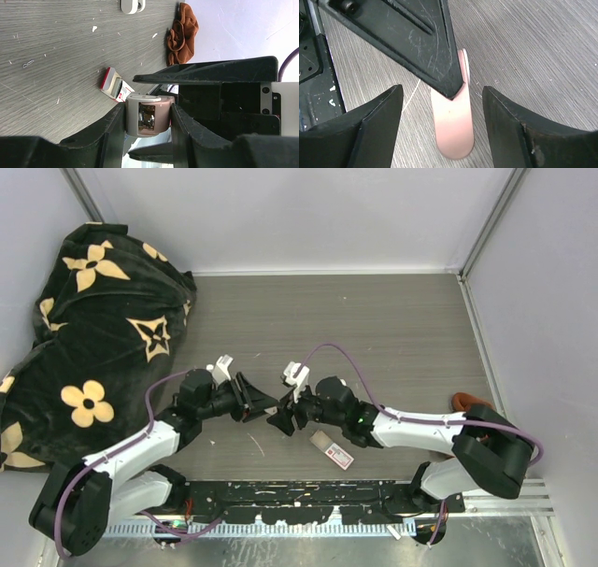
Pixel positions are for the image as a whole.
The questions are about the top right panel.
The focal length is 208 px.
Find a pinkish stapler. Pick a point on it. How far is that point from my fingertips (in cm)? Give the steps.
Where the fingertips would meet: pixel (442, 90), depth ≈ 14.9 cm
Pinkish stapler: pixel (453, 131), depth ≈ 11.6 cm
Forward = object depth − fingertip depth = 11.6 − 14.9 = -3.3 cm
Right of the fingertips ≈ 0.7 cm
Down from the fingertips ≈ 2.0 cm
Straight-line distance = √(forward² + right² + down²) = √((-3.3)² + 0.7² + 2.0²) = 3.9 cm
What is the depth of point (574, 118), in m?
0.22
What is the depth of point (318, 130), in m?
0.07
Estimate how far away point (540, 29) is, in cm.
26.4
